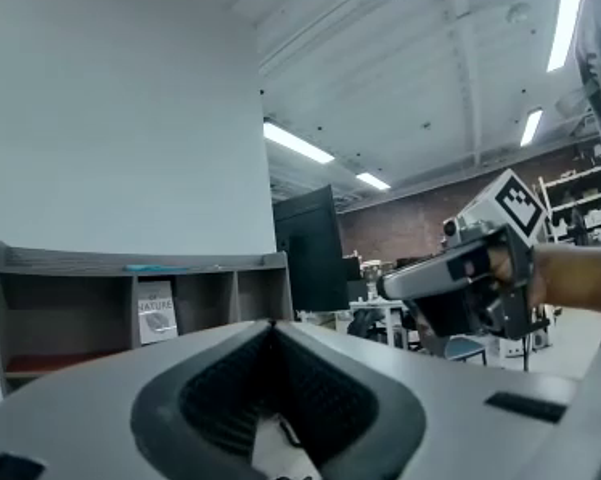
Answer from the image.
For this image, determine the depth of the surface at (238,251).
0.930 m.
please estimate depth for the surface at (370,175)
3.851 m.
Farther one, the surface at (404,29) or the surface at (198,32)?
The surface at (404,29).
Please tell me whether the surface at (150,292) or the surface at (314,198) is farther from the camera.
The surface at (314,198).
